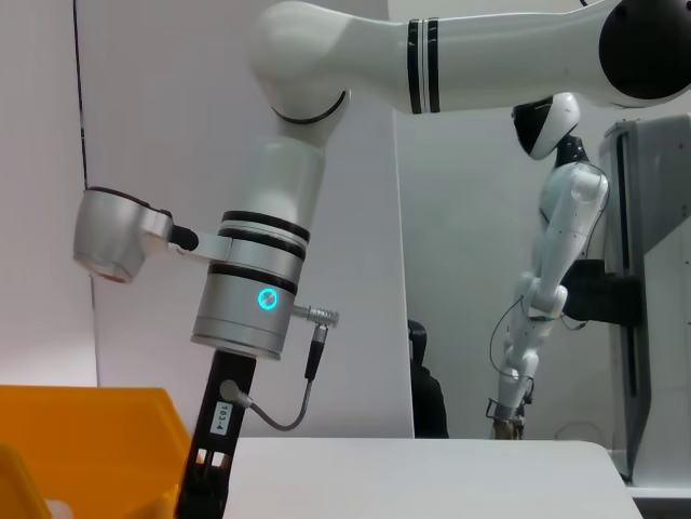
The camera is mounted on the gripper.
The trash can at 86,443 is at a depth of 51 centimeters.
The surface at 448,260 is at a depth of 260 centimeters.
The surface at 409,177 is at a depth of 262 centimeters.
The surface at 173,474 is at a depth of 48 centimeters.
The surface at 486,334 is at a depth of 258 centimeters.
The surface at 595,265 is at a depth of 201 centimeters.
